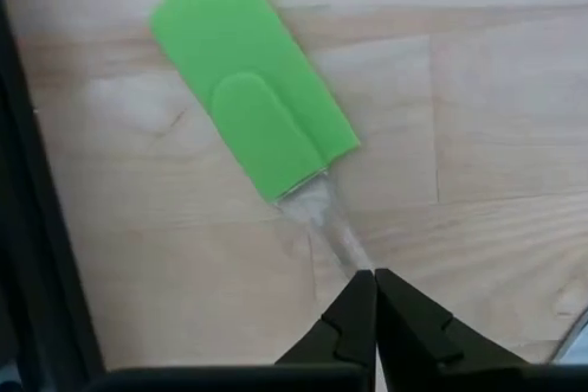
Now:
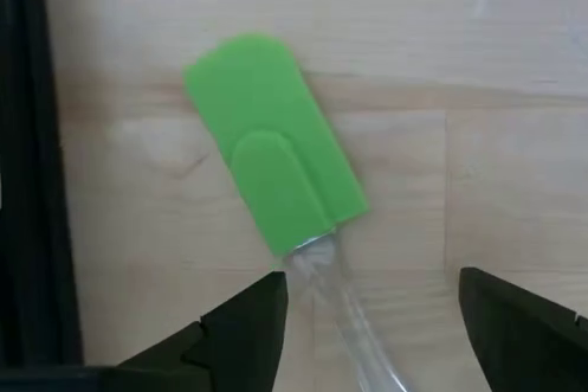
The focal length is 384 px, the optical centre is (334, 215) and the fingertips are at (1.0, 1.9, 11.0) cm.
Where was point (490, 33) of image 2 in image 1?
out of view
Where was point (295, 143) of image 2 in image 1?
[275, 83]
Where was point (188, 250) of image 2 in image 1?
[182, 208]
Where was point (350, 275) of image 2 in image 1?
[347, 215]
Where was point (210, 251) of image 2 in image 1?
[203, 206]
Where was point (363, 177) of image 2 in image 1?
[350, 113]
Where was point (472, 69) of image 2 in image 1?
out of view
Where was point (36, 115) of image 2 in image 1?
[1, 82]
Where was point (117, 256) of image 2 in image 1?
[112, 224]
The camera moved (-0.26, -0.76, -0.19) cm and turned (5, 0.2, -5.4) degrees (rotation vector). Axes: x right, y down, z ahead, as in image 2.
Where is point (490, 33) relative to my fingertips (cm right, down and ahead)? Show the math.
Match in image 1: out of view, so can't triangulate
Depth by eye: about 10.8 cm
Right of the camera = (x - centre x) * depth / focal length = (490 - 334) * 10.8 / 384 = 4.4 cm
Down from the camera = (y - centre y) * depth / focal length = (33 - 215) * 10.8 / 384 = -5.1 cm
Offset = (right, down, depth) - fingertips = (4.4, -5.1, 10.8) - (1.0, 1.9, 11.0) = (3.4, -7.0, -0.2) cm
Between the fingers? no
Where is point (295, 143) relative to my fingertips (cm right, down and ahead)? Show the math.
Match in image 1: (275, 83)
Lens distortion: small
With the camera's turn undone = (275, 83) rotated by (-5, -0.2, 5.4) degrees = (286, 115)
Parallax in y = 115 - 143 = -28 px
Pixels from centre = 115 - 215 = -100 px
Depth = (focal length * move down - pixels from centre * move ahead) / parallax = (384 * (-0.76) - (-100) * (-0.19)) / (-28) = (-291.84 - 19) / (-28) = -310.84 / (-28) = 11.1 cm
Right of the camera = (x - centre x) * depth / focal length = (295 - 334) * 11.1 / 384 = -1.1 cm
Down from the camera = (y - centre y) * depth / focal length = (143 - 215) * 11.1 / 384 = -2.1 cm
Offset = (right, down, depth) - fingertips = (-1.1, -2.1, 11.1) - (1.0, 1.9, 11.0) = (-2.1, -4.0, 0.1) cm
Between the fingers? no
